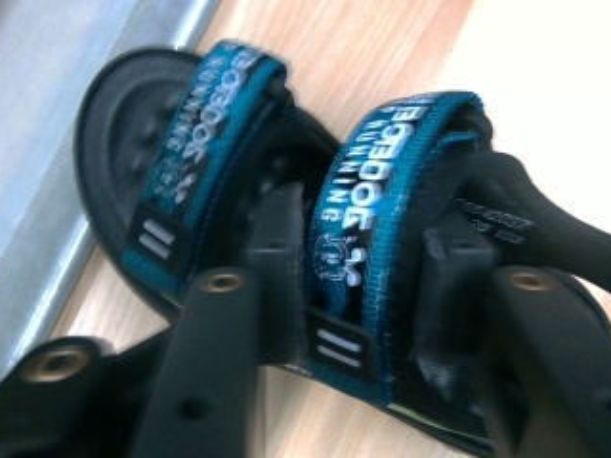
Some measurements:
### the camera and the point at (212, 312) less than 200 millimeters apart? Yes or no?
Yes.

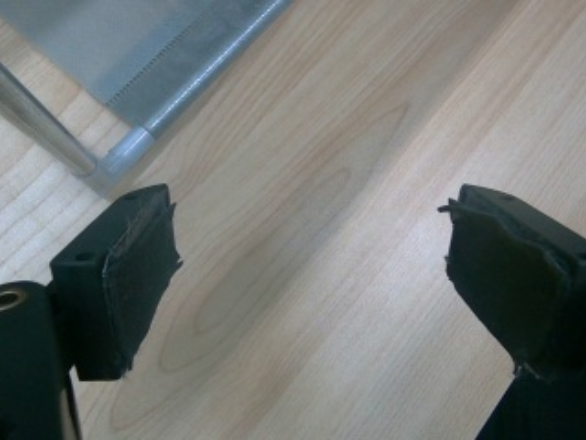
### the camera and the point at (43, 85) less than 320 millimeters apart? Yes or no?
Yes.

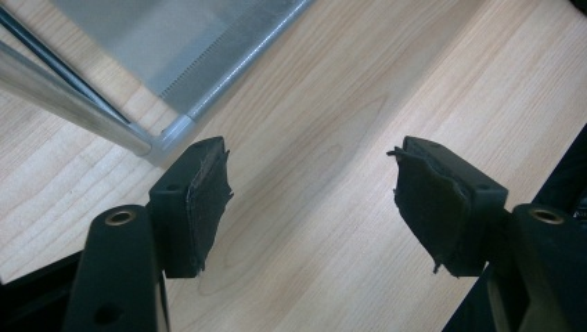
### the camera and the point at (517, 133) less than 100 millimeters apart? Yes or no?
No.

